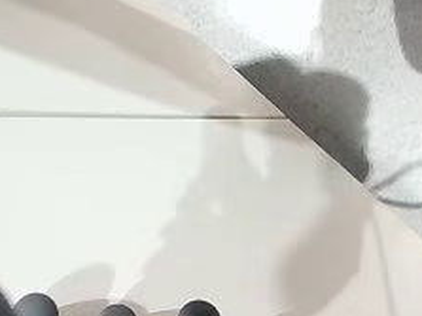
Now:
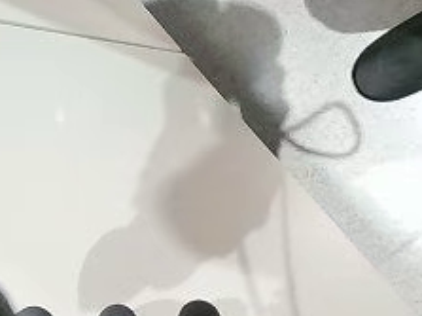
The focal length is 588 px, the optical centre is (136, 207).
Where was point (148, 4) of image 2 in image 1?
[241, 70]
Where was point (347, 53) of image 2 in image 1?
out of view
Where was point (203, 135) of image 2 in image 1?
[325, 203]
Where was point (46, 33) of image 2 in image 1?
[167, 119]
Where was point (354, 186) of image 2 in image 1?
out of view
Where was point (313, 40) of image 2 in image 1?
out of view
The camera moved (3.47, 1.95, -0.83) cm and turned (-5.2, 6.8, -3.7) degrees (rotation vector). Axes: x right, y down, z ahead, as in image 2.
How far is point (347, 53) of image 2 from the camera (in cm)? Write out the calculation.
Match in image 1: out of view, so can't triangulate
Depth by eye: about 59.7 cm
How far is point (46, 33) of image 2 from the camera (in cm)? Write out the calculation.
Match in image 1: (167, 119)
Lens distortion: small
Corrected for the turn = (167, 119) rotated by (5.2, -6.8, 3.7) degrees = (105, 63)
Parallax in x = 105 - 46 = 59 px
Pixels from centre = 105 - 136 = -31 px
Depth = (focal length * move right - pixels from centre * move ahead) / parallax = (588 * 3.47 - (-31) * (-0.83)) / 59 = (2040.36 - 25.73) / 59 = 2014.63 / 59 = 34.1 cm
